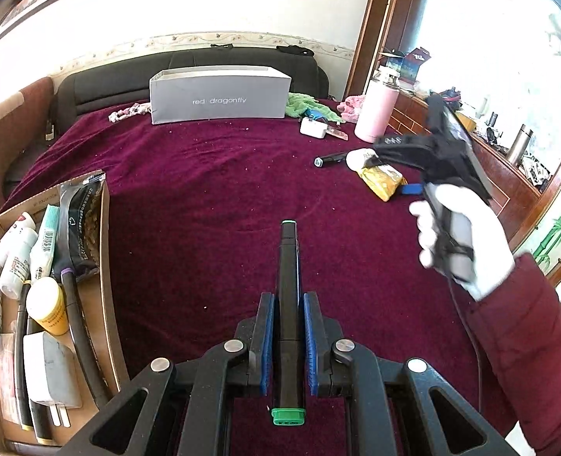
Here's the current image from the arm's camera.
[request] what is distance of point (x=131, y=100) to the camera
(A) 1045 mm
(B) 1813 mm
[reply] (A) 1045 mm
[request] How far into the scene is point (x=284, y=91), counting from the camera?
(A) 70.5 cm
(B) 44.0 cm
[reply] (B) 44.0 cm
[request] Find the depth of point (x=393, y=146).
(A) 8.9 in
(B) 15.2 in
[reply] (A) 8.9 in
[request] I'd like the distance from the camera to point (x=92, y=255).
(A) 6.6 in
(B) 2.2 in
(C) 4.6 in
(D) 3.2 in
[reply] (A) 6.6 in
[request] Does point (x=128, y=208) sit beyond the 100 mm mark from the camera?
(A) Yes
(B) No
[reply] (A) Yes
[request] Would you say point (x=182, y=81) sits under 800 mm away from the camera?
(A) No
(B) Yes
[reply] (B) Yes
